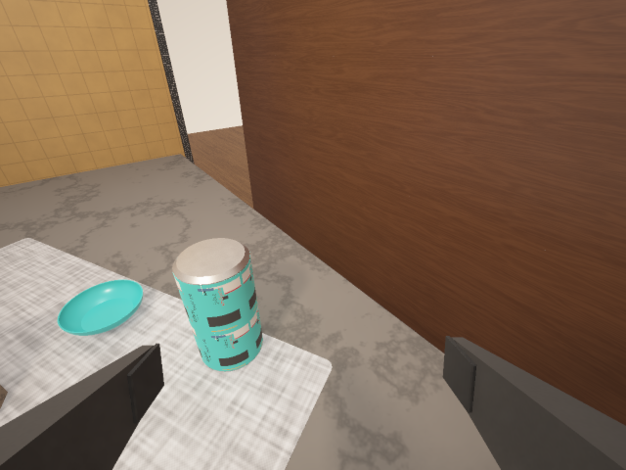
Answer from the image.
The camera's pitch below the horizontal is 32°.
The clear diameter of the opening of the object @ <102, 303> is 8.4 cm.
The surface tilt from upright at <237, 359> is 0°.
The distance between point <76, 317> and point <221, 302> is 23.2 cm.
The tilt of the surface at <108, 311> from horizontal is 0°.
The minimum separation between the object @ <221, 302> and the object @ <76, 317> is 9.1 cm.
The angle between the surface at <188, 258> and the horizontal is 0°.
